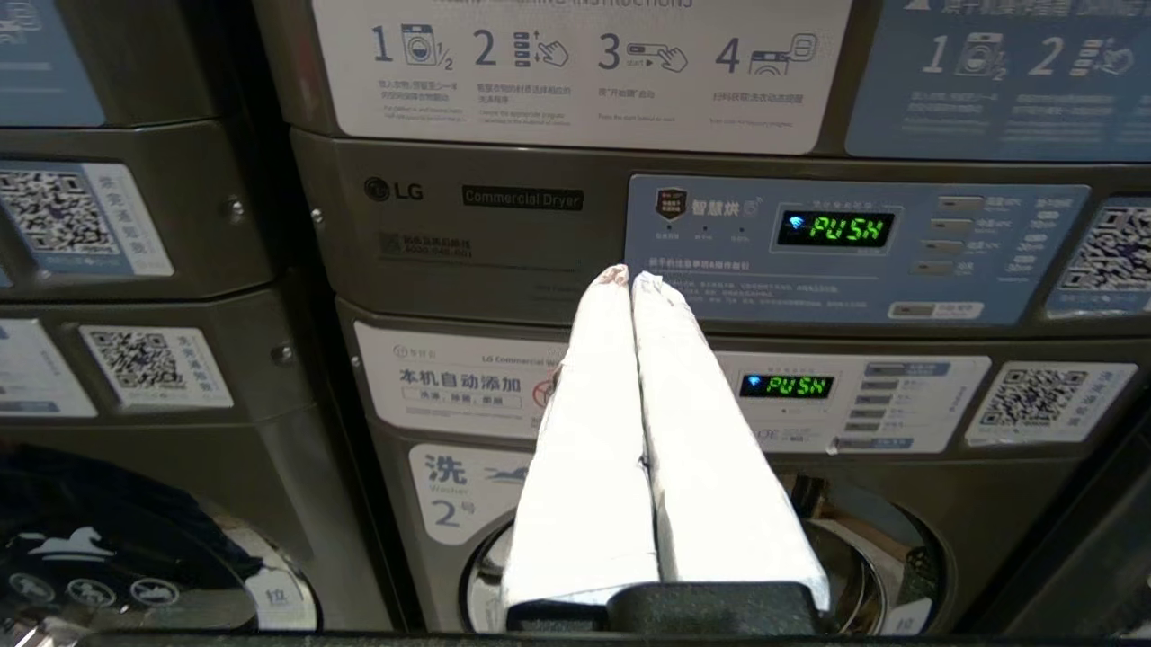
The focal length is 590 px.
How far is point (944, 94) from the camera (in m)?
0.324
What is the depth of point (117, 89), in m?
0.360
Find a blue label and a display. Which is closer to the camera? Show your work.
Blue label: at (1009, 79), depth: about 31.9 cm
Display: at (809, 227), depth: about 37.5 cm
Compare the depths: 31.9 < 37.5
Closer: blue label
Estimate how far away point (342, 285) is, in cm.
44.3
